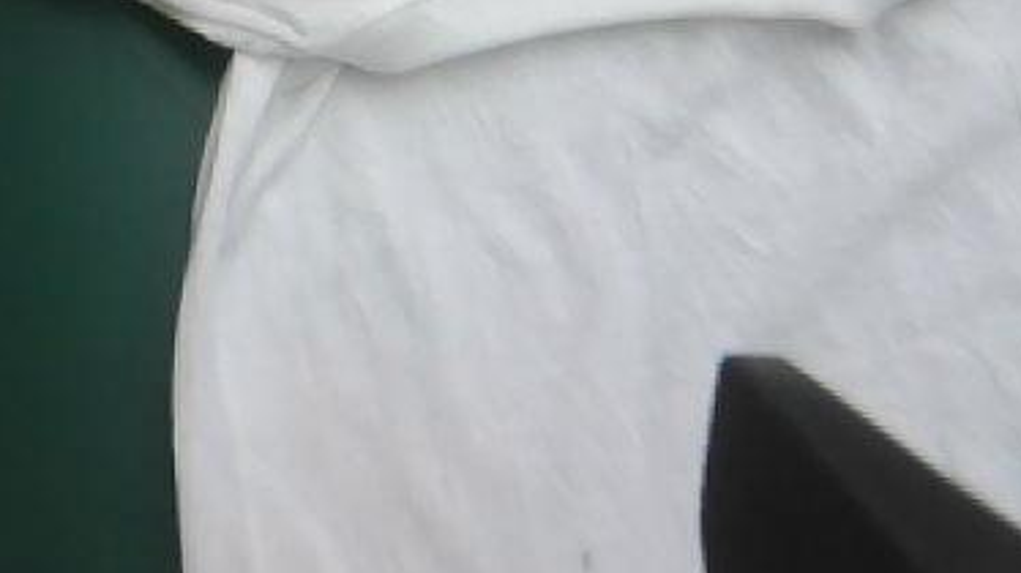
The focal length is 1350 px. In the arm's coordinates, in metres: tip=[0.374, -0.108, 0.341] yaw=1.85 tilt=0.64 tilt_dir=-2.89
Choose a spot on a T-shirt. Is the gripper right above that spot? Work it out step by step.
T-shirt: pixel (651, 66)
Spot straight below the gripper: (319, 474)
Error right in the picture: about 0.100 m
Error up in the picture: about 0.114 m
Picture right, in the arm's axes = (cos(yaw), sin(yaw)) = (cos(1.85), sin(1.85)) = (-0.276, 0.961)
Picture up, in the arm's axes = (-sin(yaw), cos(yaw)) = (-0.961, -0.276)
Move = error right * picture right + error up * picture up = 0.100 * (-0.276, 0.961) + 0.114 * (-0.961, -0.276) = (-0.137, 0.065) m
Goal = tip + move = (0.374, -0.108) + (-0.137, 0.065) = (0.237, -0.043) m
Distance to move = sqrt((-0.137)^2 + 0.065^2) = 0.152 m
Lined up (within 0.02 m)? 0.152 >= 0.02, so no
